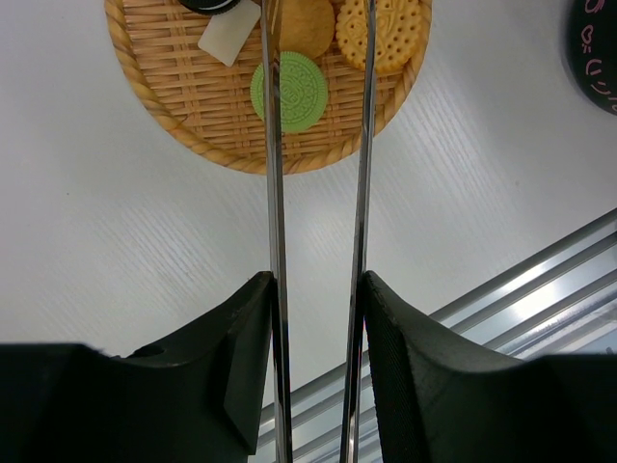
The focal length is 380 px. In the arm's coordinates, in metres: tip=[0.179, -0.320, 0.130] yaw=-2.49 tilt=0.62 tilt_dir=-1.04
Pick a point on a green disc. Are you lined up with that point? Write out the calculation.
Green disc: at (303, 81)
Where the gripper would land if lowered straight down: (304, 216)
Gap right in the image: about -0.001 m
Gap up in the image: about 0.085 m
Image right, in the arm's axes = (cos(yaw), sin(yaw)) = (cos(-2.49), sin(-2.49)) = (-0.795, -0.606)
Image up, in the arm's axes = (-sin(yaw), cos(yaw)) = (0.606, -0.795)
Move = gap right * image right + gap up * image up = -0.001 * (-0.795, -0.606) + 0.085 * (0.606, -0.795) = (0.052, -0.067) m
New position = tip + move = (0.179, -0.320) + (0.052, -0.067) = (0.231, -0.387) m
Distance to move = sqrt(0.052^2 + (-0.067)^2) = 0.085 m
Lined up (within 0.02 m)? 0.085 >= 0.02, so no
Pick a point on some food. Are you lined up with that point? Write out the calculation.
Food: at (307, 19)
Where the gripper would land if lowered straight down: (304, 216)
Gap right in the image: about 0.003 m
Gap up in the image: about 0.119 m
Image right, in the arm's axes = (cos(yaw), sin(yaw)) = (cos(-2.49), sin(-2.49)) = (-0.795, -0.606)
Image up, in the arm's axes = (-sin(yaw), cos(yaw)) = (0.606, -0.795)
Move = gap right * image right + gap up * image up = 0.003 * (-0.795, -0.606) + 0.119 * (0.606, -0.795) = (0.070, -0.096) m
New position = tip + move = (0.179, -0.320) + (0.070, -0.096) = (0.249, -0.416) m
Distance to move = sqrt(0.070^2 + (-0.096)^2) = 0.119 m
Lined up (within 0.02 m)? 0.119 >= 0.02, so no
